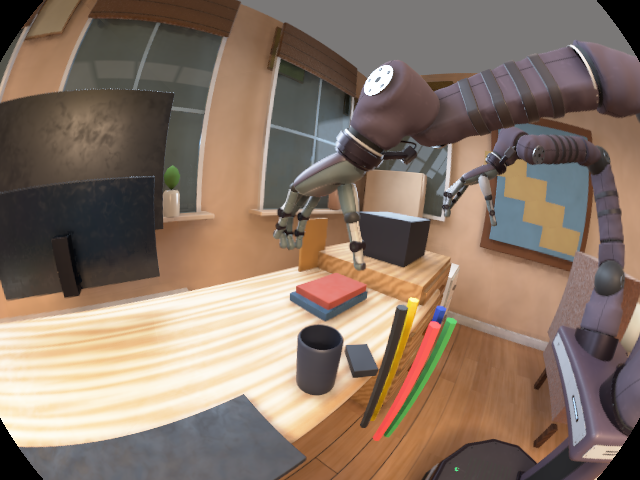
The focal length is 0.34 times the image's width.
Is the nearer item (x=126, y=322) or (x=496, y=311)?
(x=126, y=322)

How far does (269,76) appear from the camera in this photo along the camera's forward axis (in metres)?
1.368

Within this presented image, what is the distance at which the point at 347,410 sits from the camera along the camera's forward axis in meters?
1.000

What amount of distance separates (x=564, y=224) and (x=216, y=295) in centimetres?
255.9

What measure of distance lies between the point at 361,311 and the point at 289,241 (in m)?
0.494

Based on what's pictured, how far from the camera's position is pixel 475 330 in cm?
176.2

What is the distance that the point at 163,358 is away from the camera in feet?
1.278

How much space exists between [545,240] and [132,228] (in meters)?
2.653

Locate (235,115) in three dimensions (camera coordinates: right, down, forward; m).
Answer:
(-0.589, -0.867, 1.291)

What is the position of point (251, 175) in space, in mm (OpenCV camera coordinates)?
(-502, -473, 1518)

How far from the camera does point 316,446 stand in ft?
2.472

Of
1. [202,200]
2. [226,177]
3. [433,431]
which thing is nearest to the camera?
[433,431]

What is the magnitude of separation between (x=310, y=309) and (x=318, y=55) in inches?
80.61

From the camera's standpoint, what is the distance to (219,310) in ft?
2.146

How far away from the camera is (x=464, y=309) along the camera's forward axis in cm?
190.6

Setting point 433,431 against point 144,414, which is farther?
point 433,431

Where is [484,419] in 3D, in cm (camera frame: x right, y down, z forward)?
(102.3, 111.6, 76.4)

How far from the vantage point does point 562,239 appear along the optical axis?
108.1cm

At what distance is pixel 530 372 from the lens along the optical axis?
1009 millimetres

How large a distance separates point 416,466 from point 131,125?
178.6cm

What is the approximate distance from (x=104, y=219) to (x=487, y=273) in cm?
266.4

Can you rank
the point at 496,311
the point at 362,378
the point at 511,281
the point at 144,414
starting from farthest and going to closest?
the point at 496,311, the point at 511,281, the point at 362,378, the point at 144,414

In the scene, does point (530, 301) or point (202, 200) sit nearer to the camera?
point (202, 200)
